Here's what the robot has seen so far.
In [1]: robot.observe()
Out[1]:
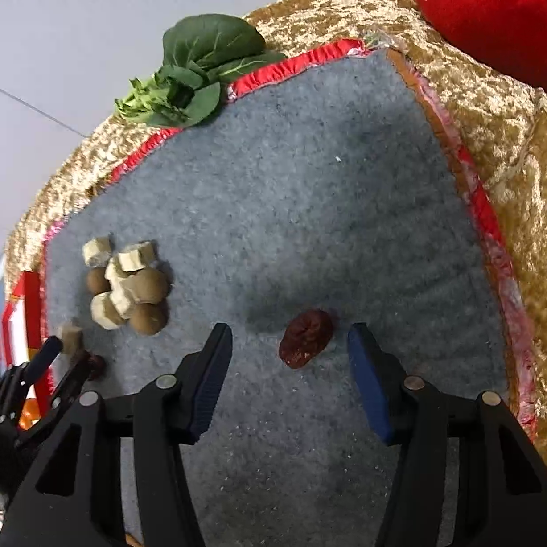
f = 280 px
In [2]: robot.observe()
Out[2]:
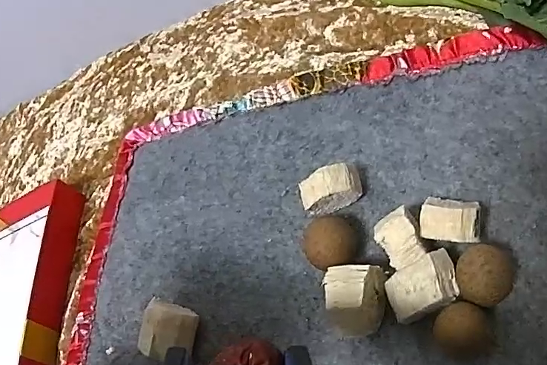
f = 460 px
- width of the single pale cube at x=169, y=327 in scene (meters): 0.03
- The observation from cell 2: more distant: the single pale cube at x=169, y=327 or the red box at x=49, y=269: red box
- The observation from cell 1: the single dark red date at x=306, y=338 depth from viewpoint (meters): 0.12
